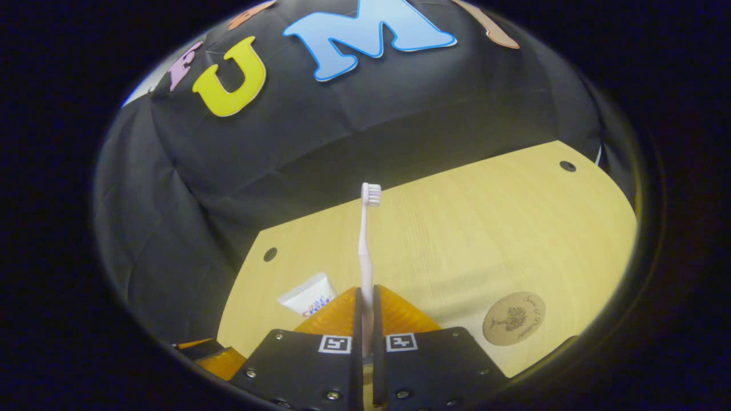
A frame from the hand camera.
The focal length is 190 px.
Q: Order the toothpaste at column 308, row 295 and the desktop at column 486, row 217 by distance to the camera: which is closest? Tell me briefly.
A: the toothpaste
Q: Order the spot at column 219, row 272 and the spot at column 485, row 223 by distance to the camera: which is closest? Tell me briefly.
A: the spot at column 485, row 223
Q: Order the spot at column 270, row 221 and the spot at column 513, row 135 by distance to the camera: which is closest? Tell me briefly.
A: the spot at column 513, row 135
Q: Order the spot at column 384, row 165 and the spot at column 219, row 204 by distance to the camera: which is closest? Tell me briefly.
A: the spot at column 384, row 165
Q: What depth would a depth sensor at the camera report for the spot at column 210, row 188 (cm)? Tell me briefly.
A: Close to 52.2 cm.
